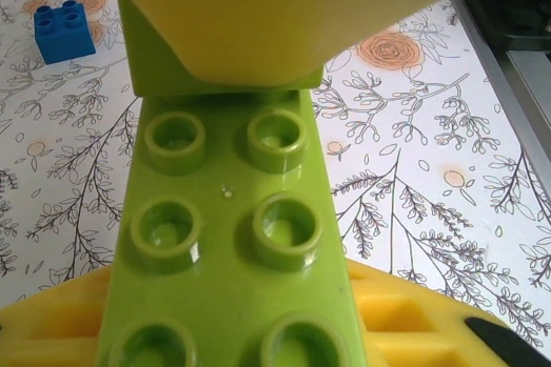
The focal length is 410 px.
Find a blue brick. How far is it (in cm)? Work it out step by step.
Pixel: (63, 39)
Endpoints: (35, 38), (87, 25)
Size in the image = √((87 - 35)² + (38 - 25)²) = 54 px
Real size ≈ 3.1 cm
Depth = focal length · real size / size in the image = 410 · 3.1 / 54 = 23.5 cm
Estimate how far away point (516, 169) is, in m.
0.188
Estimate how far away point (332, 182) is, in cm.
18.7
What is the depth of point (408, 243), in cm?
16.6
